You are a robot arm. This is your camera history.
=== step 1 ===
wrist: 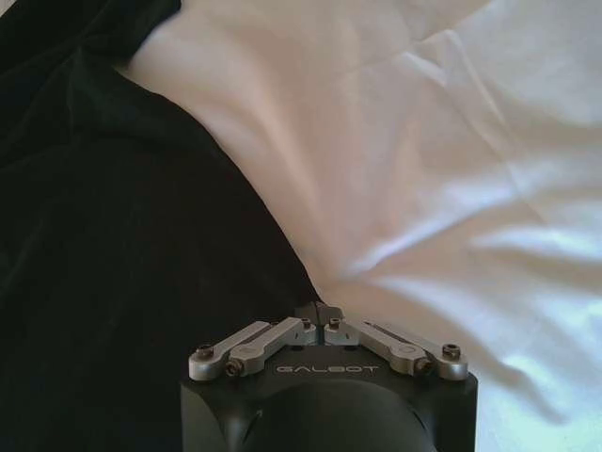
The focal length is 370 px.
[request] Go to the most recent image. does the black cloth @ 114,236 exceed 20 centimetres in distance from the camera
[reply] yes
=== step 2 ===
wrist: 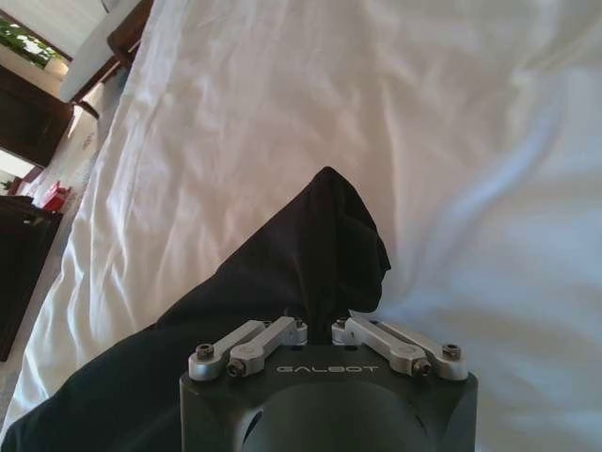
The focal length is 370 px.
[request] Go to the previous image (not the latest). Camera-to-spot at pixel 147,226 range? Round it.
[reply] It's 28 centimetres away.
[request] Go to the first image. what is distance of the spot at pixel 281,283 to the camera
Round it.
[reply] The camera is 25 centimetres from the spot at pixel 281,283.
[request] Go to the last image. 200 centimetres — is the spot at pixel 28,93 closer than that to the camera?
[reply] no
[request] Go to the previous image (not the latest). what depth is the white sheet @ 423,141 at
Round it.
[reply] It's roughly 26 centimetres from the lens.
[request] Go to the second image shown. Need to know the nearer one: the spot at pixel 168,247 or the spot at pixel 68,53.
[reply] The spot at pixel 168,247 is the nearer one.
